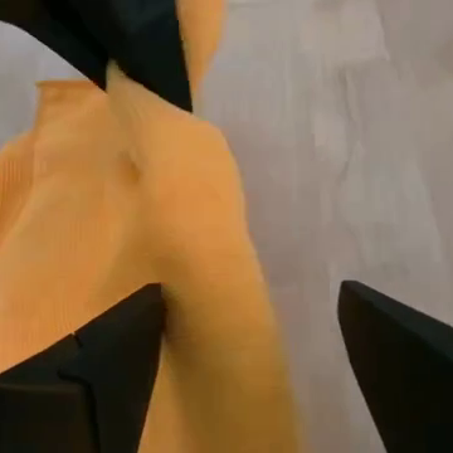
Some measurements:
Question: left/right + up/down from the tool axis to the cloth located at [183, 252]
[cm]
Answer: 1.8 cm to the left; 1.2 cm up

